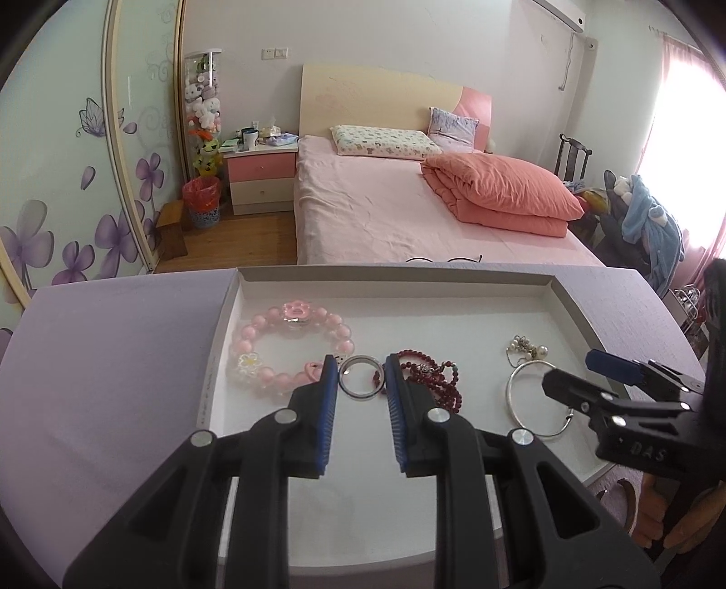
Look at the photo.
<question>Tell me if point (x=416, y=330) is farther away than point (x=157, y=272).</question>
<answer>No.</answer>
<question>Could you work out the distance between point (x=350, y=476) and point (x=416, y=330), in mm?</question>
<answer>About 127mm.</answer>
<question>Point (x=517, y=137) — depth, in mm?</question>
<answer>About 1998mm.</answer>
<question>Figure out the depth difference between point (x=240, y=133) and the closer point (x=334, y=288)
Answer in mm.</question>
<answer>About 1304mm.</answer>
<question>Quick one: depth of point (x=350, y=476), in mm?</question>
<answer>About 139mm.</answer>
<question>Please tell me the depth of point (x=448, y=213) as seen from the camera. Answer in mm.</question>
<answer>About 1089mm.</answer>
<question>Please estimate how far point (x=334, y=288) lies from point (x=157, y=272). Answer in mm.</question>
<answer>About 1521mm.</answer>
